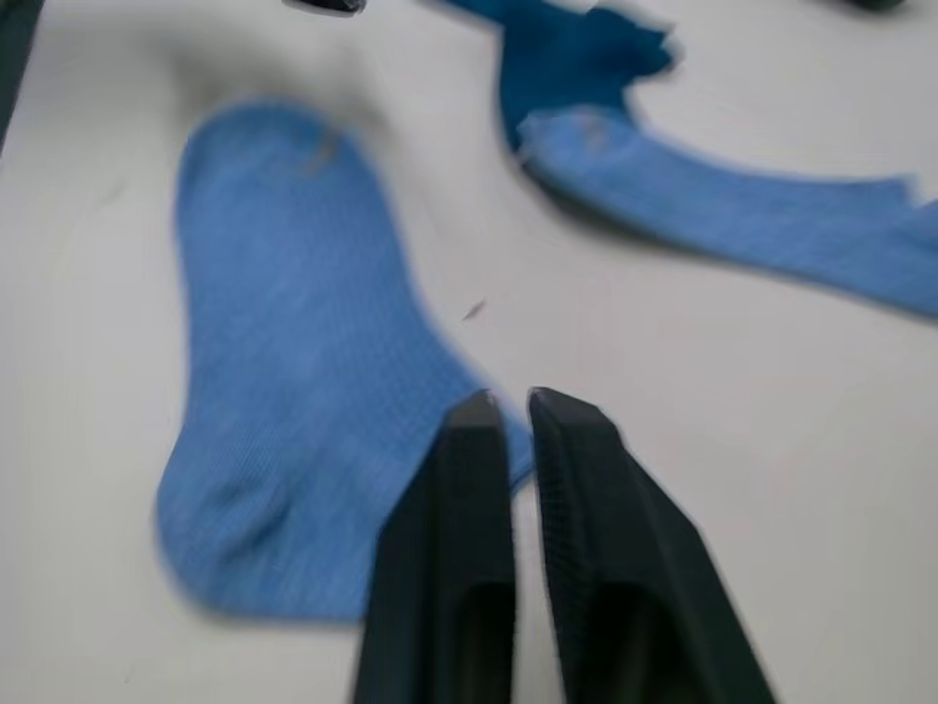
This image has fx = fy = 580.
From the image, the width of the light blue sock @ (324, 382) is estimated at 8.5 cm.
